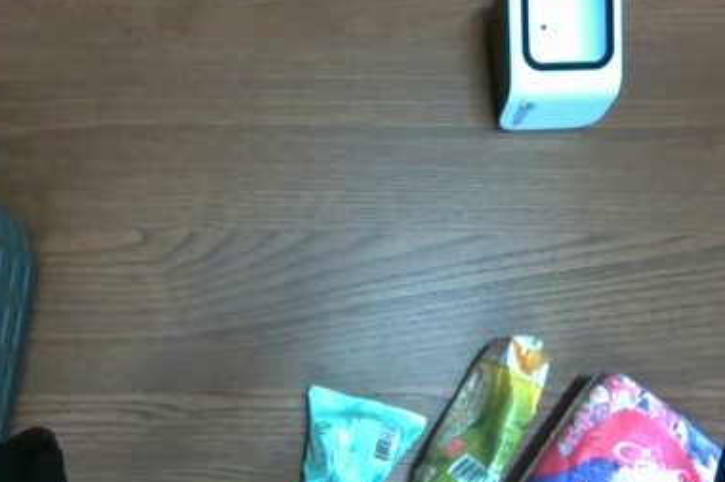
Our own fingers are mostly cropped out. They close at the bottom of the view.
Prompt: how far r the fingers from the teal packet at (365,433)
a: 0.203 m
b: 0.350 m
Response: b

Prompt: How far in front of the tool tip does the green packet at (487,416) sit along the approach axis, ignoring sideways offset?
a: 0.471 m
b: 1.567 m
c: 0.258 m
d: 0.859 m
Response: c

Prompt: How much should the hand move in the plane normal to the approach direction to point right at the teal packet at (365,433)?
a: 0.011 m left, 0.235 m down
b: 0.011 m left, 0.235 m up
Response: a

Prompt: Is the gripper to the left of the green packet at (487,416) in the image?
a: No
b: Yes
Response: b

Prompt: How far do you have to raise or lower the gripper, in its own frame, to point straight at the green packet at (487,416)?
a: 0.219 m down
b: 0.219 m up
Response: a

